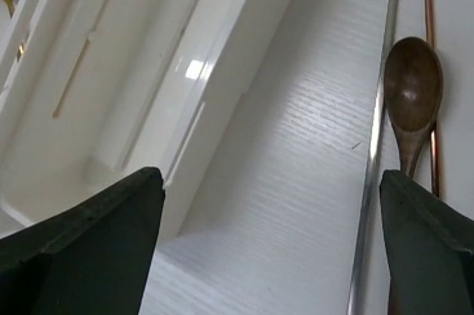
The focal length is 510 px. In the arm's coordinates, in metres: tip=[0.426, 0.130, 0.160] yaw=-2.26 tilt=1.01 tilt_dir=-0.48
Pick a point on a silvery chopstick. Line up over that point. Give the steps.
Silvery chopstick: pixel (377, 132)
Spot straight below the gripper: (359, 176)
Error right in the image ≈ 0.011 m
Error up in the image ≈ 0.025 m
Image right, in the arm's axes = (cos(yaw), sin(yaw)) = (cos(-2.26), sin(-2.26)) = (-0.636, -0.772)
Image up, in the arm's axes = (-sin(yaw), cos(yaw)) = (0.772, -0.636)
Move = error right * image right + error up * image up = 0.011 * (-0.636, -0.772) + 0.025 * (0.772, -0.636) = (0.012, -0.024) m
New position = tip + move = (0.426, 0.130) + (0.012, -0.024) = (0.438, 0.106) m
Length of the move = sqrt(0.012^2 + (-0.024)^2) = 0.027 m
Already lined up (within 0.02 m)? 0.027 >= 0.02, so no
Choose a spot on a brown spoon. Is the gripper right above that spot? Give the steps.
Brown spoon: pixel (412, 87)
Spot straight below the gripper: (359, 176)
Error right in the image ≈ 0.031 m
Error up in the image ≈ 0.046 m
Image right, in the arm's axes = (cos(yaw), sin(yaw)) = (cos(-2.26), sin(-2.26)) = (-0.636, -0.772)
Image up, in the arm's axes = (-sin(yaw), cos(yaw)) = (0.772, -0.636)
Move = error right * image right + error up * image up = 0.031 * (-0.636, -0.772) + 0.046 * (0.772, -0.636) = (0.016, -0.053) m
New position = tip + move = (0.426, 0.130) + (0.016, -0.053) = (0.442, 0.077) m
Length of the move = sqrt(0.016^2 + (-0.053)^2) = 0.055 m
Lined up (within 0.02 m)? 0.055 >= 0.02, so no
